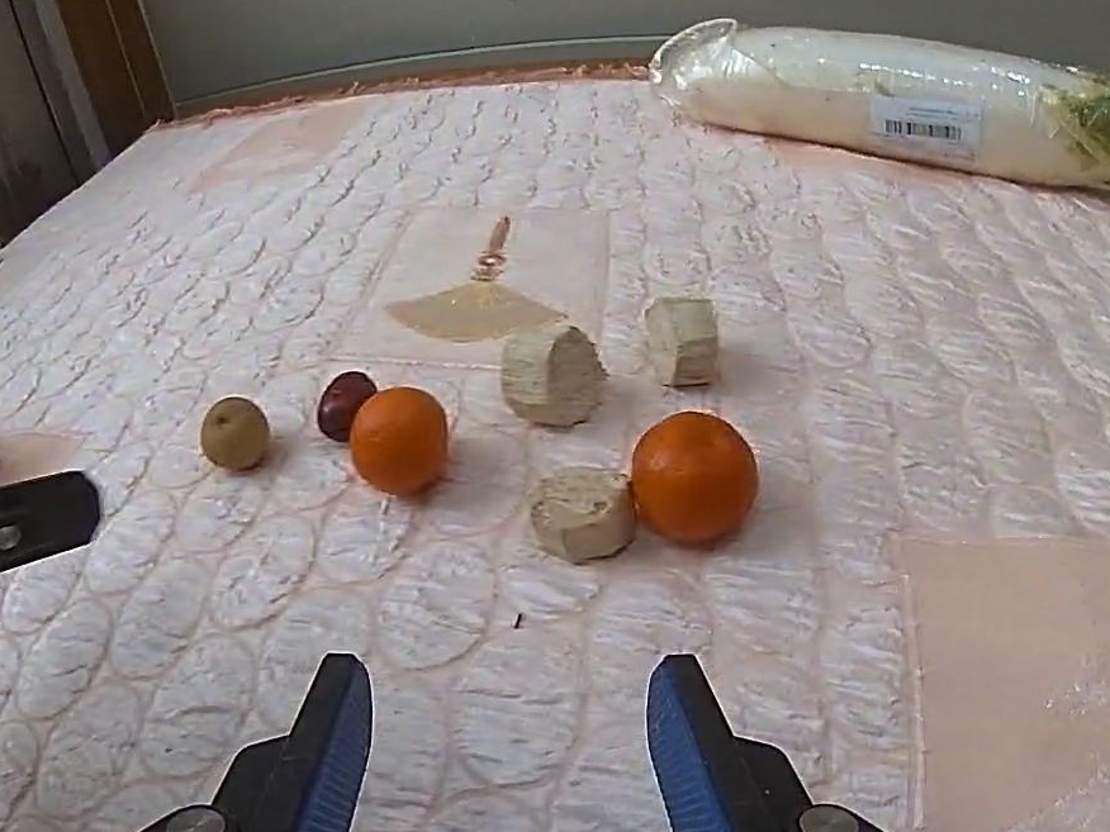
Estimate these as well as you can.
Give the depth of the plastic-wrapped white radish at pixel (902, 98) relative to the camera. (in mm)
The depth is 326 millimeters.
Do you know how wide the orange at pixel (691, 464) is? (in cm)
3.3 centimeters, roughly.
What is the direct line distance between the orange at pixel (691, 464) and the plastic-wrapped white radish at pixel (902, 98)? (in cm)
Straight line: 28.2 centimeters.
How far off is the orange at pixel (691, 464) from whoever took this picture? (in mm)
Around 194 millimeters.
